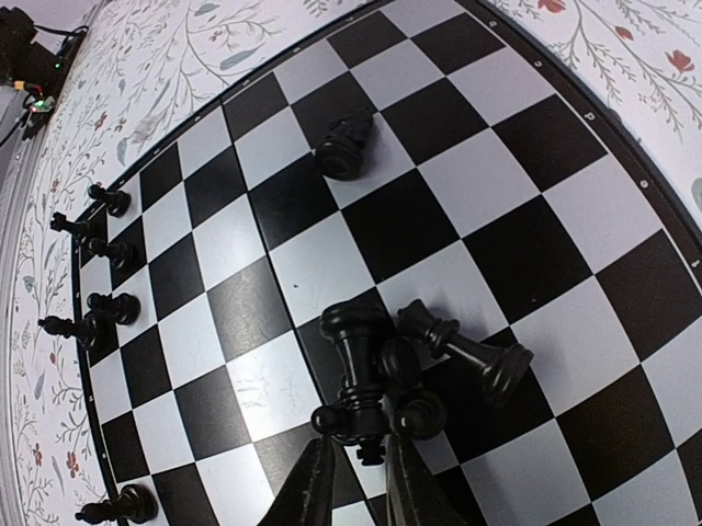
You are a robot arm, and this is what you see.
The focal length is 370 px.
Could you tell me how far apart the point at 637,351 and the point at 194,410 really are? roughly 159 mm
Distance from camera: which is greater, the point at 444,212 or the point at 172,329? the point at 172,329
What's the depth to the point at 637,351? roughly 88 mm
